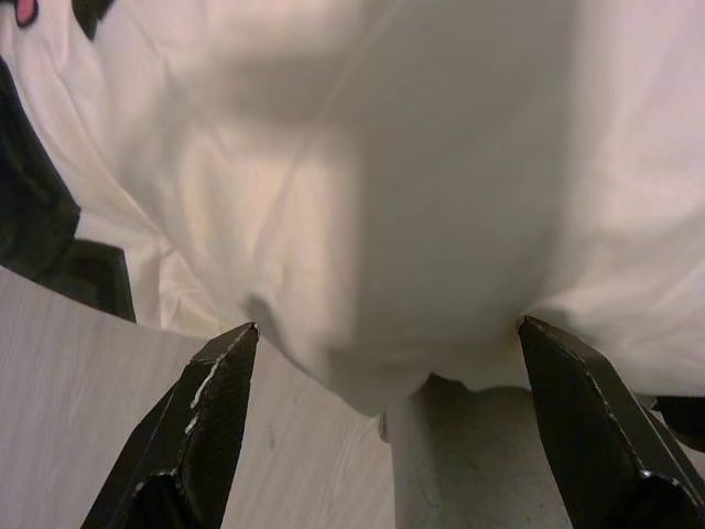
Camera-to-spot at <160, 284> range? 164 millimeters
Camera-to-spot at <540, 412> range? 97 millimeters
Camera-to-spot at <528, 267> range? 97 millimeters
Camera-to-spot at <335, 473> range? 597 millimeters
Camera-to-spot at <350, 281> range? 101 millimeters
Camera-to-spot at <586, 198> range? 89 millimeters
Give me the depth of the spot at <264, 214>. 104 millimeters
